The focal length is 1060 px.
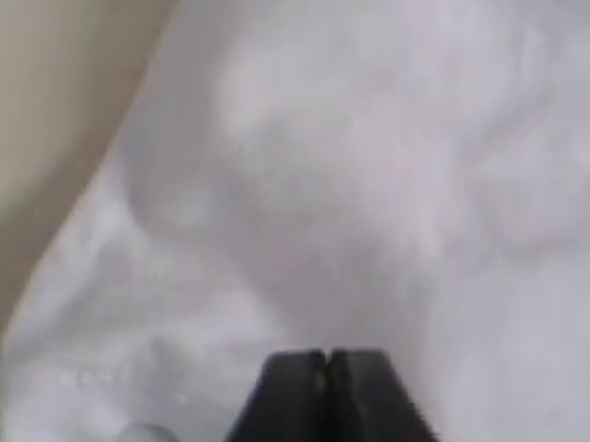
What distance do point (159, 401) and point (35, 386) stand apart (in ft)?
0.085

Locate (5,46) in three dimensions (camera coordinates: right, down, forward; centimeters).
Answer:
(-6.1, -3.7, 22.6)

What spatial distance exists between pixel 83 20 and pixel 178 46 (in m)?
0.021

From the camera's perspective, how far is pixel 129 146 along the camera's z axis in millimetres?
227

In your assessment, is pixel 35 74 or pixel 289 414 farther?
pixel 35 74

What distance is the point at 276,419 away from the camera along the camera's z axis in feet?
0.327

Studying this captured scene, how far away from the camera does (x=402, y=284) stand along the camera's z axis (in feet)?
0.747

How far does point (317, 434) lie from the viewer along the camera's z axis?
97mm

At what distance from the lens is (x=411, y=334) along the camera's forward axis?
0.749ft

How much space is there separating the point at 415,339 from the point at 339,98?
0.054 meters

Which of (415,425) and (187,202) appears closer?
(415,425)

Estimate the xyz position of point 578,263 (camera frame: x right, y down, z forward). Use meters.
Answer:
(0.060, 0.009, 0.227)

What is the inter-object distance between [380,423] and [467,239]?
0.437 ft

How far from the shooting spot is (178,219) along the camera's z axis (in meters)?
0.227

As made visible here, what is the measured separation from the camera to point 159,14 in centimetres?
22.5

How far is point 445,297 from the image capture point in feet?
0.747

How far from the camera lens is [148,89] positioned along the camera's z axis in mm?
226

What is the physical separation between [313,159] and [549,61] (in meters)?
0.055

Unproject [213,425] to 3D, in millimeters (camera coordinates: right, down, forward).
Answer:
(-17, 43, 227)

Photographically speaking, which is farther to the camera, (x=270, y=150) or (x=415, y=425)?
(x=270, y=150)

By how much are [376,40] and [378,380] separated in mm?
129
